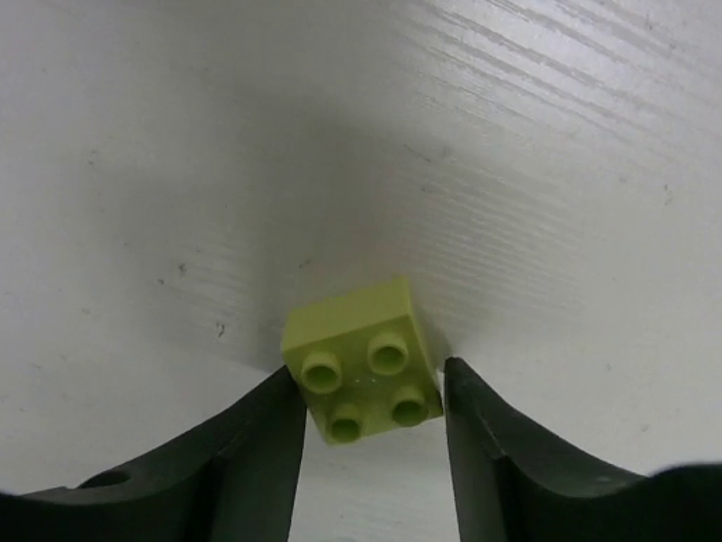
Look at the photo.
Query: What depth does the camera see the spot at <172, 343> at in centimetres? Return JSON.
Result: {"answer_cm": 14.8}
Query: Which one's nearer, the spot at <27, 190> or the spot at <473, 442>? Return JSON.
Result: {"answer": "spot at <473, 442>"}
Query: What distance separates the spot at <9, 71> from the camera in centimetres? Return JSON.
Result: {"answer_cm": 12.0}
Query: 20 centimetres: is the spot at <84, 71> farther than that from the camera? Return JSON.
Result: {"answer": false}
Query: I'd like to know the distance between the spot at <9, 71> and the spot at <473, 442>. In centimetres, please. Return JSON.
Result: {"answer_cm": 12.0}
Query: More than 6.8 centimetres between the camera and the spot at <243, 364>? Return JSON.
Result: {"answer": true}
